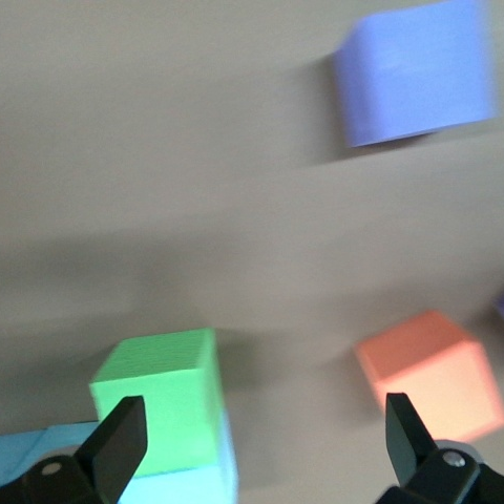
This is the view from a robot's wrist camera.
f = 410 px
fingertips to the light blue cube located at (413, 67), forward component along the approach axis only?
A: 60mm
B: 29mm
C: 124mm
A
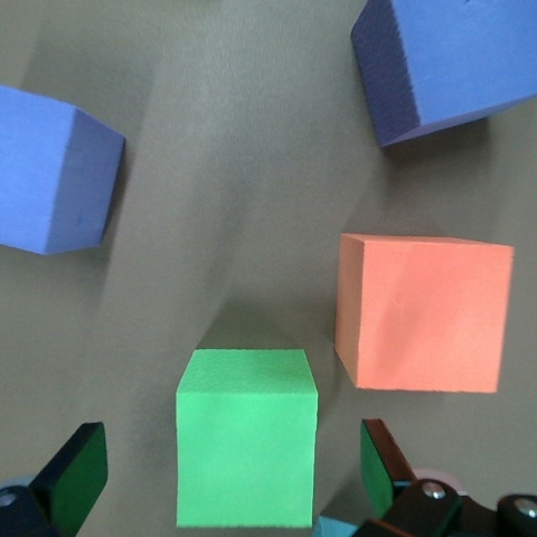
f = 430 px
fingertips to the orange block located at (422, 301), forward component along the approach axis only, in millimeters?
17mm
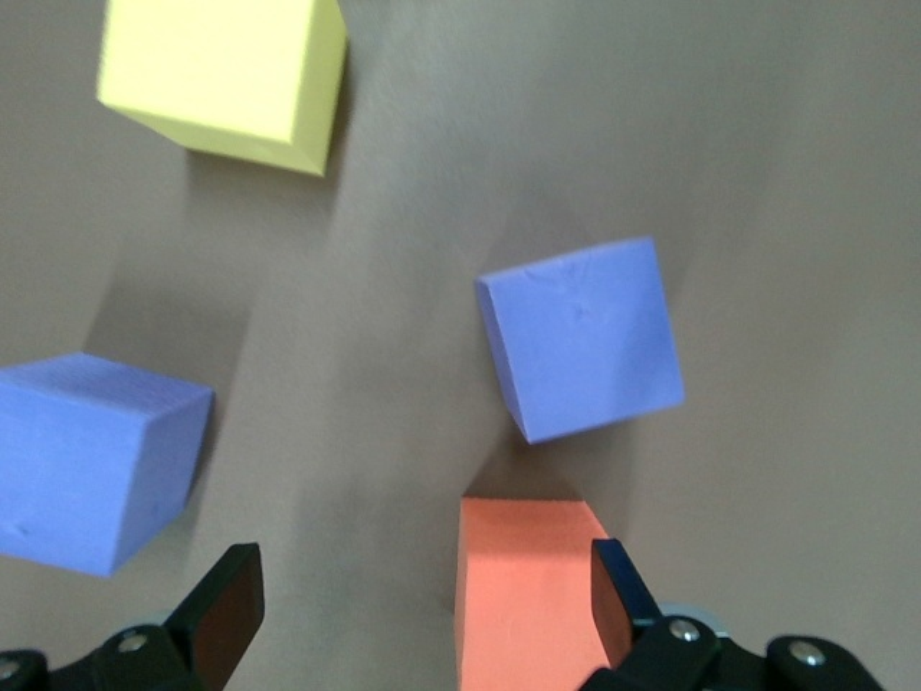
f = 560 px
fingertips to the purple block located at (101, 435), forward component along the approach axis only?
A: 19mm
B: 33mm
B
